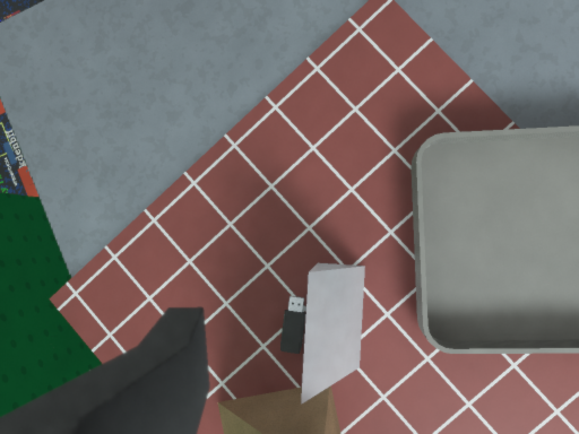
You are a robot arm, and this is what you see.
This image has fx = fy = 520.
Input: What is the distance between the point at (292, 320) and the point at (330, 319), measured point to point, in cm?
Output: Approx. 7 cm
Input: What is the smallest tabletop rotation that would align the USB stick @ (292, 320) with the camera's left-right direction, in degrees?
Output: Approx. 83 degrees
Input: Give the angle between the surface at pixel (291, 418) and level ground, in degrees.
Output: Approx. 90 degrees
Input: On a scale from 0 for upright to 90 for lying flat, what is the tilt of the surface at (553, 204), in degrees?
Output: Approx. 90 degrees
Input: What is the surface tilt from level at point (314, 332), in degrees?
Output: Approx. 69 degrees
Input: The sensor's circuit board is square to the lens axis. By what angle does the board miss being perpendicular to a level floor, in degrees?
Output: Approx. 83 degrees
